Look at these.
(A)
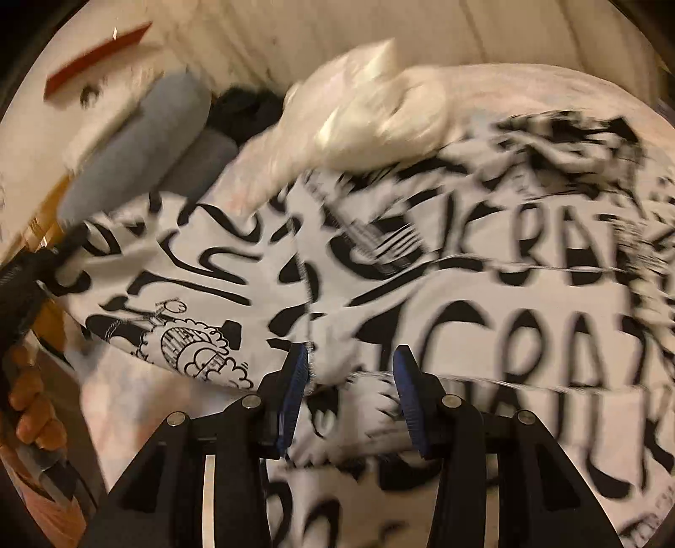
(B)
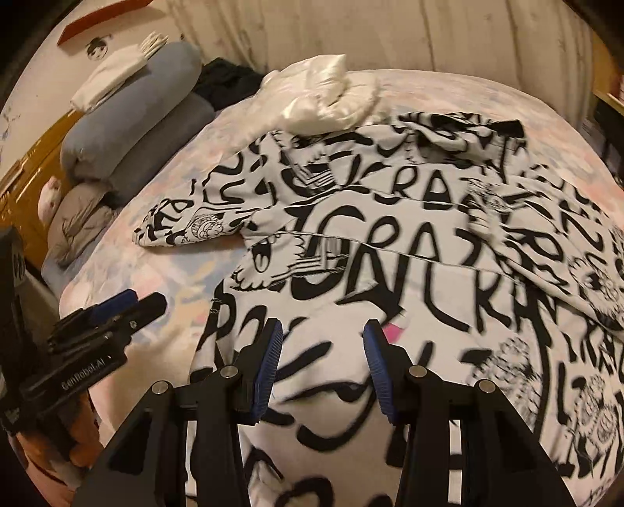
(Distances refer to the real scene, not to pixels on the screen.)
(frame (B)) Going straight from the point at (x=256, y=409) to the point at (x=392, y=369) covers 5 centimetres.
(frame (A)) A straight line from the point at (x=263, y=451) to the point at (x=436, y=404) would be 6 centimetres long.
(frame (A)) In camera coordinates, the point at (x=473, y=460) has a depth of 5 centimetres.
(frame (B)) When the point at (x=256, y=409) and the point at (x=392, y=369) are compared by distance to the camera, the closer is the point at (x=256, y=409).
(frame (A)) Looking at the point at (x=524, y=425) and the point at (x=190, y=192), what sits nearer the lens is the point at (x=524, y=425).
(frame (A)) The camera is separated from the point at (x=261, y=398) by 7 centimetres.
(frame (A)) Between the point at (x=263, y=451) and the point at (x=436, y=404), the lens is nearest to the point at (x=263, y=451).
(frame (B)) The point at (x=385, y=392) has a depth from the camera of 8 centimetres.
